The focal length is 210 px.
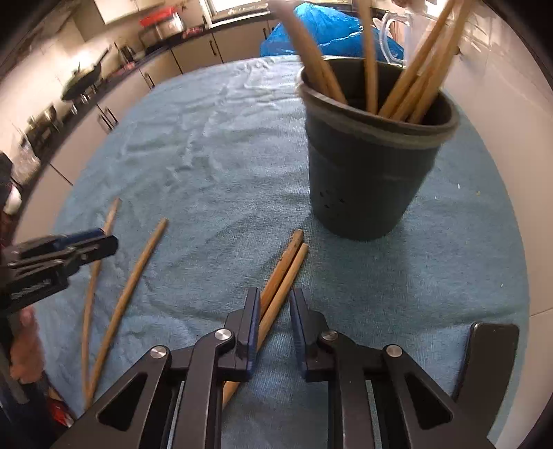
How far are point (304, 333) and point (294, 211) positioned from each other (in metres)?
0.102

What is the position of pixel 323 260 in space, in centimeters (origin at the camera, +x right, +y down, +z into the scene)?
(3.5, 1.4, 14.2)

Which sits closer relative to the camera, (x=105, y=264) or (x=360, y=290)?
(x=360, y=290)

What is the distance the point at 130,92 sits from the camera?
2.607ft

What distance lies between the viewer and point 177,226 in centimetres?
17.8

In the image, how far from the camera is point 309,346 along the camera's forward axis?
0.242 feet

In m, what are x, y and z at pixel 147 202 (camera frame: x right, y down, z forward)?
(-0.136, -0.041, 0.201)

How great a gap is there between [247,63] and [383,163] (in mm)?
459

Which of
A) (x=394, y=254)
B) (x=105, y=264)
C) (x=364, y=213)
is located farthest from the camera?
(x=105, y=264)

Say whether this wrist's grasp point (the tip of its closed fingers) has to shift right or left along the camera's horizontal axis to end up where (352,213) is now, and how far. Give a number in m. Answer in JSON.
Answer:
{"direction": "right", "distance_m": 0.045}

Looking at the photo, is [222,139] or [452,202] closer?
[452,202]

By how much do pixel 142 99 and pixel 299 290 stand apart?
1.987 ft

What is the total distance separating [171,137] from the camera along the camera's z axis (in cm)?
24.8

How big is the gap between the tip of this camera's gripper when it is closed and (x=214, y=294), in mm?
46

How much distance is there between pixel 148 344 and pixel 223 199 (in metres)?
0.141

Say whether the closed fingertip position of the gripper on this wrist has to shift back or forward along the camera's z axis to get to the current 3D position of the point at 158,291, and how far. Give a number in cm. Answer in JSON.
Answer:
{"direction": "forward", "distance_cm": 2.4}

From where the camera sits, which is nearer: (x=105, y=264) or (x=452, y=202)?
(x=452, y=202)

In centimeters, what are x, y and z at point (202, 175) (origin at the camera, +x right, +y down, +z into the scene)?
(-7.1, -6.5, 19.9)

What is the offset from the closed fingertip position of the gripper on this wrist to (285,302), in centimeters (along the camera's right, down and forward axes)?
(0.7, 0.5, 0.6)

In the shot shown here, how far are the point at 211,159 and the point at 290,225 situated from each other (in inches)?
4.69

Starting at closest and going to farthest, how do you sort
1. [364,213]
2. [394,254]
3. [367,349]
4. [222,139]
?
[367,349] < [364,213] < [394,254] < [222,139]

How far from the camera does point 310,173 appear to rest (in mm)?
128

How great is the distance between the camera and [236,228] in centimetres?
16.5

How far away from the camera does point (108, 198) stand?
22.3cm

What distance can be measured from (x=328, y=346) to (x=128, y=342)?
6.59 inches

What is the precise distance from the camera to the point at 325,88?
3.39 inches

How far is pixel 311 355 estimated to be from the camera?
2.80 inches
